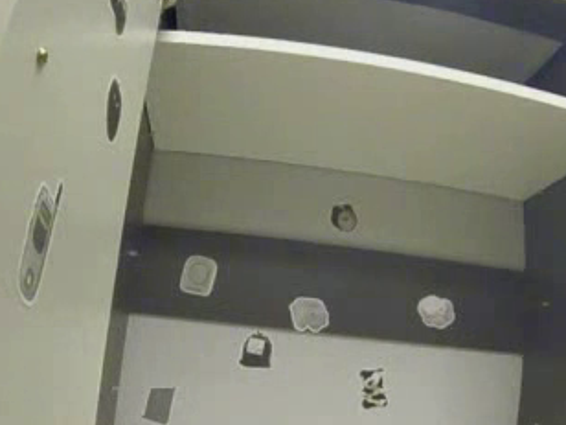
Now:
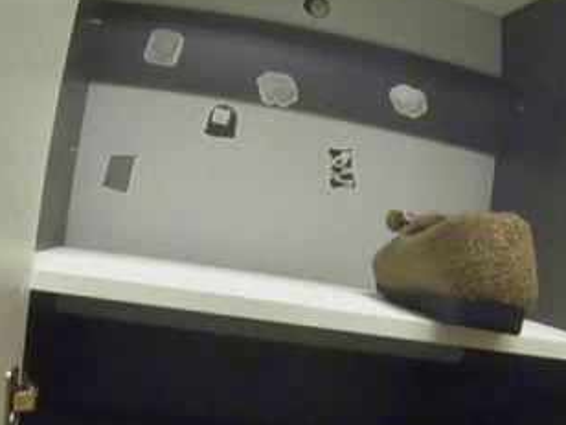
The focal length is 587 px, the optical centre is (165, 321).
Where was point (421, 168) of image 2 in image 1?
[451, 380]
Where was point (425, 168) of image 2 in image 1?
[454, 379]
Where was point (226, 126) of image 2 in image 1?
[261, 355]
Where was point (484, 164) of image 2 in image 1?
[512, 366]
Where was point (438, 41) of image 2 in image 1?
[462, 240]
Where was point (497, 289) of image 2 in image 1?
moved
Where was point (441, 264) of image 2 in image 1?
moved
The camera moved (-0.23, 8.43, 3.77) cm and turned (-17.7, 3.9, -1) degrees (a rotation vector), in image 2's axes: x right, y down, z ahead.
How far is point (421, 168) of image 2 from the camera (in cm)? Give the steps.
Match in image 1: (451, 380)
Lens distortion: too large to triangulate
Depth by eye ≈ 66.7 cm
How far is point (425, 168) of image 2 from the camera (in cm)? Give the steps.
Match in image 1: (454, 379)
Lens distortion: too large to triangulate
Depth by eye ≈ 66.7 cm
